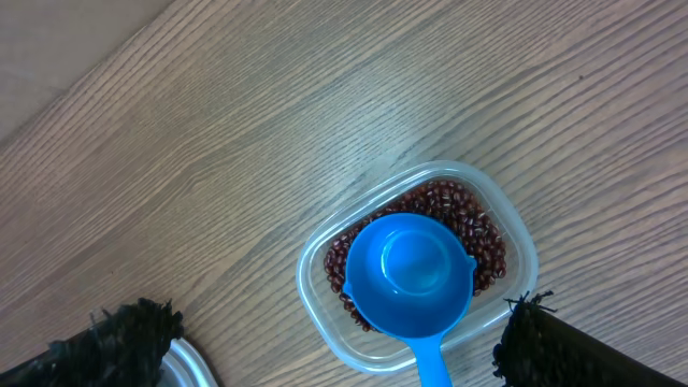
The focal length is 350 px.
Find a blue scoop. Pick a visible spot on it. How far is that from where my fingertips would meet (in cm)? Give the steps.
Where the fingertips would meet: pixel (340, 319), depth ≈ 9.5 cm
Blue scoop: pixel (410, 263), depth ≈ 27.2 cm
Forward = object depth - fingertip depth = 27.2 - 9.5 = 17.7 cm
Right of the fingertips ≈ 5.4 cm
Down from the fingertips ≈ 2.1 cm
Straight-line distance = √(forward² + right² + down²) = √(17.7² + 5.4² + 2.1²) = 18.6 cm
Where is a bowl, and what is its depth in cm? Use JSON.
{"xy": [373, 353], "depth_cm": 25.9}
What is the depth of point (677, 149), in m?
0.270
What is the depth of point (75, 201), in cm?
38.1
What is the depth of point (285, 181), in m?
0.334
